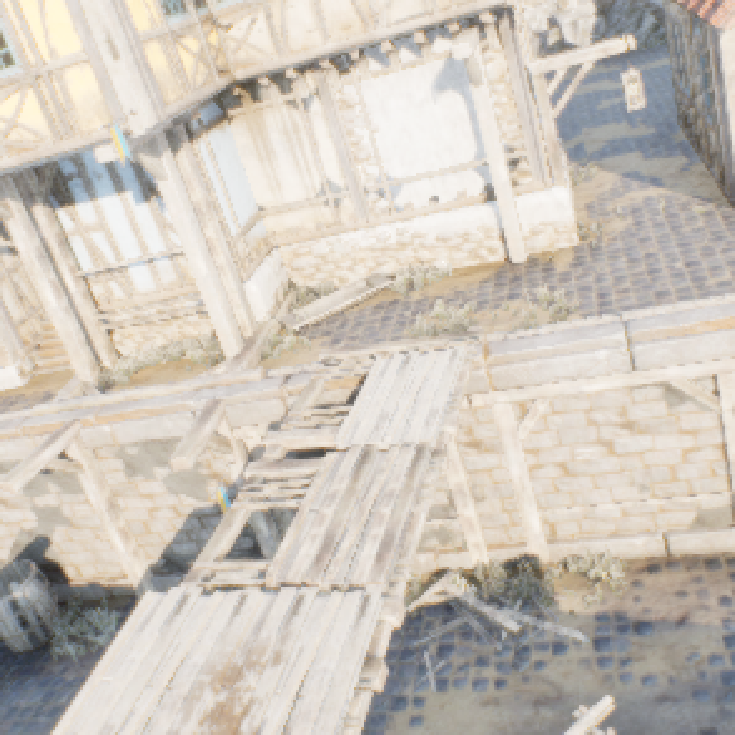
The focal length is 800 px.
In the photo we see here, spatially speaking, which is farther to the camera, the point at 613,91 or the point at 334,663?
the point at 613,91

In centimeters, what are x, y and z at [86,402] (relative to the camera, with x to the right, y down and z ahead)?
(-438, 49, 1248)

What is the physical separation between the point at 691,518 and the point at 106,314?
9464 millimetres

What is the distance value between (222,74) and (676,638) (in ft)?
32.6

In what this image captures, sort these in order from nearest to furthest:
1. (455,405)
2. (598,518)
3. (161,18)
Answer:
(455,405) < (161,18) < (598,518)

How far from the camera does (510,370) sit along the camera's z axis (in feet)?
33.9

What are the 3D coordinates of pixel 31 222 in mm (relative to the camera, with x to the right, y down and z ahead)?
(-5246, -2307, 12228)

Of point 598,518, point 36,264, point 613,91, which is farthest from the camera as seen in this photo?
point 613,91

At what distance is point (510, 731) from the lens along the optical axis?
973 centimetres

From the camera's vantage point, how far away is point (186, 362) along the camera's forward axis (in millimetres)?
13378

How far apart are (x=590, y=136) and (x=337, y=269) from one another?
8.07 metres

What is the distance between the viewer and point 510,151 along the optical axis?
498 inches

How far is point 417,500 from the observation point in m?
8.14

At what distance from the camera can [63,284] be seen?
13.1 m

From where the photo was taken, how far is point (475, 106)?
11.9 metres

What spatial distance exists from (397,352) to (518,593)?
3.71 m

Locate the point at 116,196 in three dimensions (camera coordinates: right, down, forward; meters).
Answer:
(-4.05, -2.79, 12.64)

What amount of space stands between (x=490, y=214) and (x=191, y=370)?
18.0 ft

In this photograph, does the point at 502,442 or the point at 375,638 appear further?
the point at 502,442

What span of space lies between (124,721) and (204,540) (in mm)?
6486

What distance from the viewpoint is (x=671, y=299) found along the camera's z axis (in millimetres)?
10581

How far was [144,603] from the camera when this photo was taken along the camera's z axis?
7.75 m

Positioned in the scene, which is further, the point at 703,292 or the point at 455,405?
the point at 703,292
